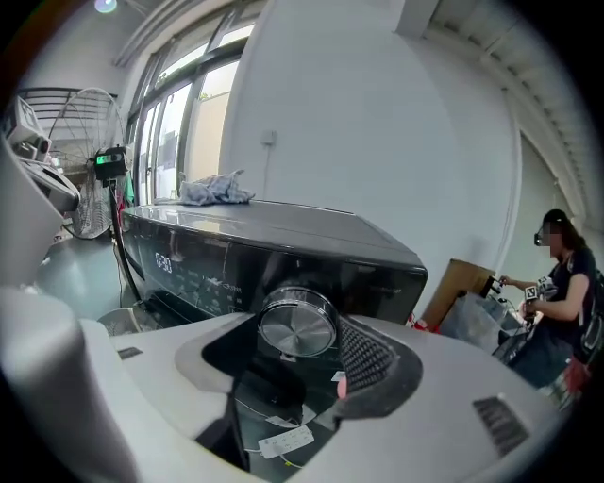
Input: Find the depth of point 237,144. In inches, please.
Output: 31.0 inches
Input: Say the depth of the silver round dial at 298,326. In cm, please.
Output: 10.3 centimeters
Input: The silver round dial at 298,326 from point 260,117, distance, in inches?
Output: 42.3 inches
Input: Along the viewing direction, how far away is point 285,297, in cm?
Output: 10.6 centimeters
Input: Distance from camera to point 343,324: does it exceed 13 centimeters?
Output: no
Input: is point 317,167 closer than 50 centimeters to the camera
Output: no
